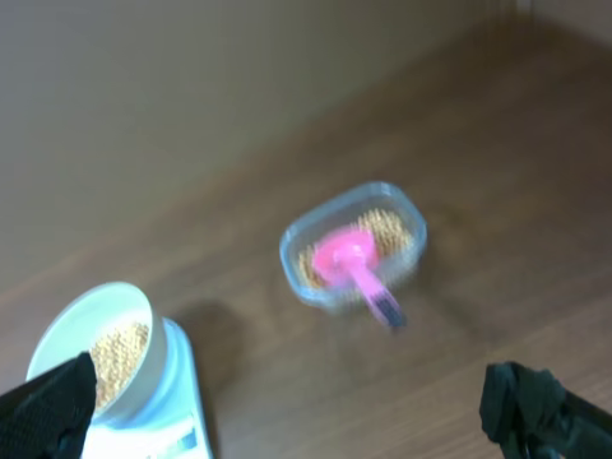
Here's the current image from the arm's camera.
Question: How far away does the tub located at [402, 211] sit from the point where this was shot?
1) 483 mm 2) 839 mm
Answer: 1) 483 mm

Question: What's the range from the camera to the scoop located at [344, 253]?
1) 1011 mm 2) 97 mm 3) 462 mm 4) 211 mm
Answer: 3) 462 mm

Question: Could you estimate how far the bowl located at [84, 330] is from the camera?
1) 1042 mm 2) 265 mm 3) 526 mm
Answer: 3) 526 mm

